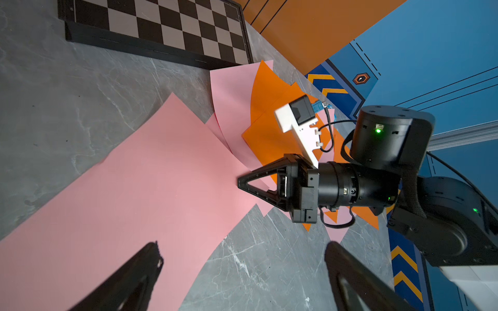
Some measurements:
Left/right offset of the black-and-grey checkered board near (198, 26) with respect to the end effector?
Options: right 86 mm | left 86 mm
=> left 86 mm
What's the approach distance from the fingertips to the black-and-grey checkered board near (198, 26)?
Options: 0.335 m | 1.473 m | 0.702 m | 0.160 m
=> 0.335 m
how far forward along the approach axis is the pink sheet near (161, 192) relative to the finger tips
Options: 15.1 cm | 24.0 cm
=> 15.1 cm
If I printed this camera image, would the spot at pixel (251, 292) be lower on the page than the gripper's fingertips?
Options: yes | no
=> yes
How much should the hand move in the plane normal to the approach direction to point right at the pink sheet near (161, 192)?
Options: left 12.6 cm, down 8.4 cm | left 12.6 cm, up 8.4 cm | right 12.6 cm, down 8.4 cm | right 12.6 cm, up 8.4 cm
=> left 12.6 cm, down 8.4 cm
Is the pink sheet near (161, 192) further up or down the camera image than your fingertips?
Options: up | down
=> up
